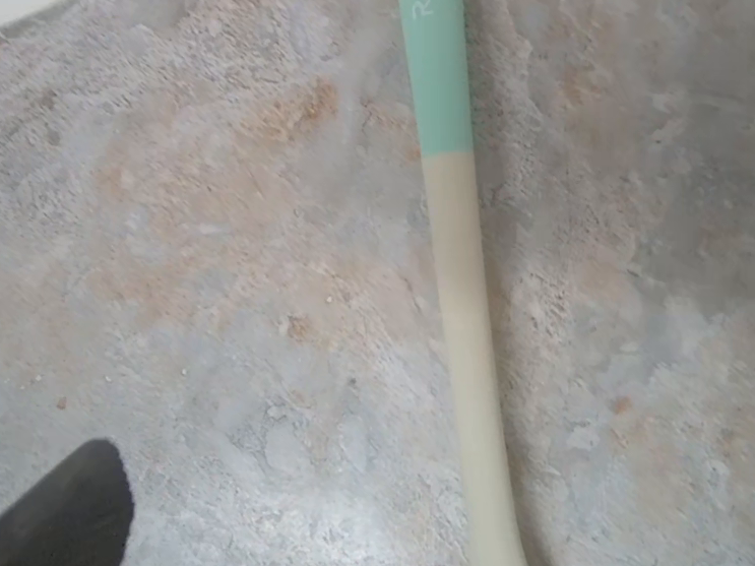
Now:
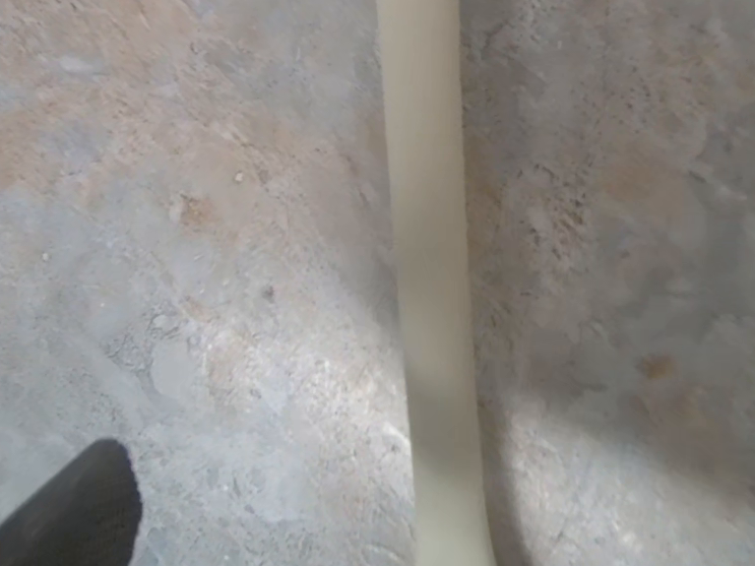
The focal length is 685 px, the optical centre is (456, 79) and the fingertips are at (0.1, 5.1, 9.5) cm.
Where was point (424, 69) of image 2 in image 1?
[455, 216]
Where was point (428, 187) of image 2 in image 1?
[461, 293]
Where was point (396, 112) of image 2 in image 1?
[439, 247]
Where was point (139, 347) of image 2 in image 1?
[256, 433]
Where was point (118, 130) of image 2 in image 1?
[241, 273]
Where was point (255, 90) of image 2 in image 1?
[339, 238]
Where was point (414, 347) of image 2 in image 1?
[456, 408]
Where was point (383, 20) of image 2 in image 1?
[428, 188]
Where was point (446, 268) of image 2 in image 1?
[475, 347]
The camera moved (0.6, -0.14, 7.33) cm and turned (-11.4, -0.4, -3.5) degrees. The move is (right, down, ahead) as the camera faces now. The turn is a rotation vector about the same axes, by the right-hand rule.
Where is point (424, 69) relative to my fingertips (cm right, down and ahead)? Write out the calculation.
Same point in image 1: (455, 216)
Lens distortion: small
Without the rotation = (455, 216) rotated by (11.4, 0.4, 3.5) degrees = (456, 78)
Shift in x = 456 - 424 = 32 px
Pixels from centre = 456 - 456 = 0 px
Depth = (focal length × move right - pixels from centre × move ahead) / shift = (685 × 0.6 - 0 × 7.33) / 32 = (411 - 0) / 32 = 411 / 32 = 12.8 cm
Right of the camera = (x - centre x) × depth / focal length = (424 - 456) × 12.8 / 685 = -0.6 cm
Down from the camera = (y - centre y) × depth / focal length = (69 - 79) × 12.8 / 685 = -0.2 cm
Offset = (right, down, depth) - fingertips = (-0.6, -0.2, 12.8) - (0.1, 5.1, 9.5) = (-0.7, -5.3, 3.3) cm
Would the fingertips close on that exact spot? no
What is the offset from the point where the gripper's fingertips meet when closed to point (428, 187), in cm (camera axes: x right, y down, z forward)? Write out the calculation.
Same point in image 1: (461, 293)
Lens distortion: small, but non-square pixels can throw off triangulation
Estimated depth ≈ 12.2 cm
Right of the camera = (x - centre x) × depth / focal length = (428 - 456) × 12.2 / 685 = -0.5 cm
Down from the camera = (y - centre y) × depth / focal length = (187 - 79) × 12.2 / 685 = 1.9 cm
Offset = (right, down, depth) - fingertips = (-0.5, 1.9, 12.2) - (0.1, 5.1, 9.5) = (-0.6, -3.2, 2.7) cm
Would the fingertips close on that exact spot? no
